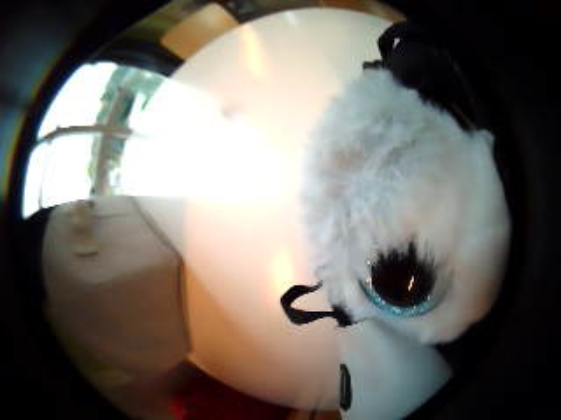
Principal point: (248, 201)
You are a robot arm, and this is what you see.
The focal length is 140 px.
- What's the camera depth reading for pixel (151,286)?
- Approximately 9.4 centimeters
- Estimate the camera's range to pixel (183,279).
- Approximately 12.7 centimeters
- Please determine how far apart pixel (151,286) and pixel (183,279) are.
- Approximately 3.8 centimeters
